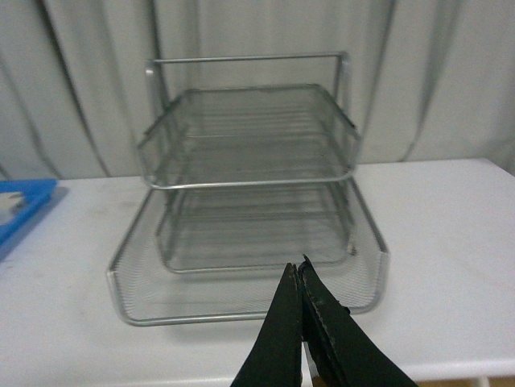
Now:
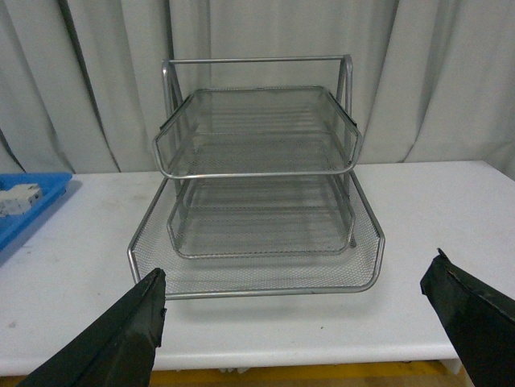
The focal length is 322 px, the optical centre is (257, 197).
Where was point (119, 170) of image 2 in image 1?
[108, 175]
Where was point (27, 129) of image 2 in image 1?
[9, 134]
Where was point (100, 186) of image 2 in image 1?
[87, 193]
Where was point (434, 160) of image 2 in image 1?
[435, 160]
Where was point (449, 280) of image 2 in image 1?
on the gripper
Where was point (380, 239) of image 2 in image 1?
[382, 253]
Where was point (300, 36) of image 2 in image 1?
[294, 32]
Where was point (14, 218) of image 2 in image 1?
out of view
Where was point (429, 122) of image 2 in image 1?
[430, 121]
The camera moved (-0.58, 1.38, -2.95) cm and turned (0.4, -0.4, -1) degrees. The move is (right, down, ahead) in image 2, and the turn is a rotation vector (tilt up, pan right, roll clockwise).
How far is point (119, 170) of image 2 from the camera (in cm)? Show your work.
Match in image 1: (108, 175)
Lens distortion: small
Corrected for the turn = (108, 175) rotated by (-0.4, 0.4, 1) degrees = (111, 175)
Shift in x = 111 - 119 = -8 px, too small to triangulate
Depth by eye: about 74.5 cm
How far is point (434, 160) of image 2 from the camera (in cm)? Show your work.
Match in image 1: (435, 160)
Lens distortion: small
Corrected for the turn = (435, 160) rotated by (-0.4, 0.4, 1) degrees = (438, 165)
Shift in y = 165 - 160 = 5 px, too small to triangulate
Depth by eye: about 73.2 cm
